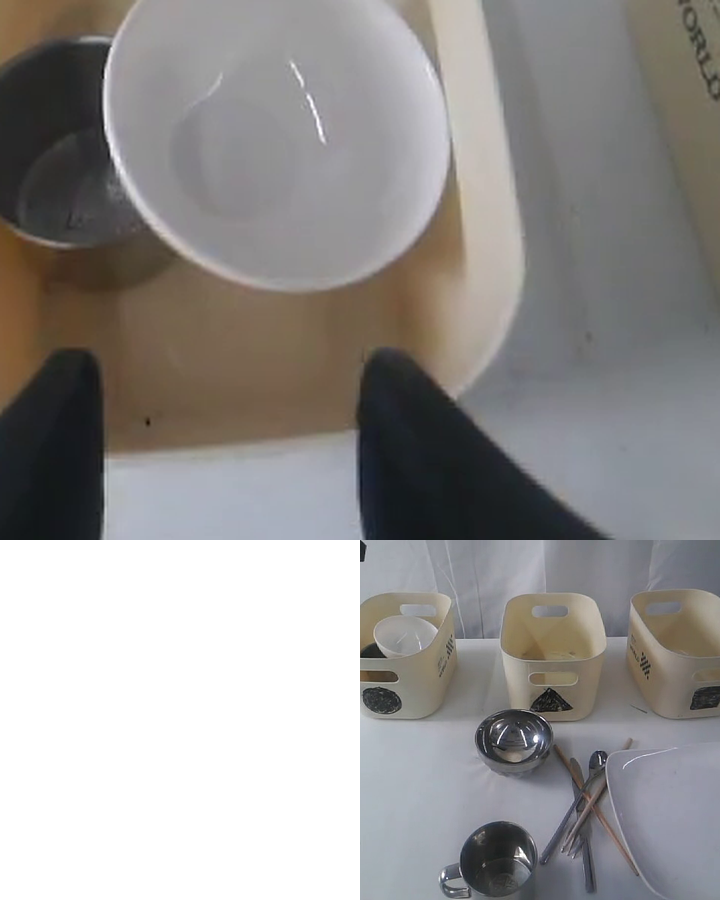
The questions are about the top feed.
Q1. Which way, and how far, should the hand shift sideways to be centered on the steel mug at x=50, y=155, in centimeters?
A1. Left by 7.5 cm.

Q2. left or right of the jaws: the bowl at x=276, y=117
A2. Right.

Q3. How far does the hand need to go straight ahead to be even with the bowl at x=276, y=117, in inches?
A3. 8.2 in.

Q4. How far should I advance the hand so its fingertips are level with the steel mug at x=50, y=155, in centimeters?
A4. 28.8 cm.

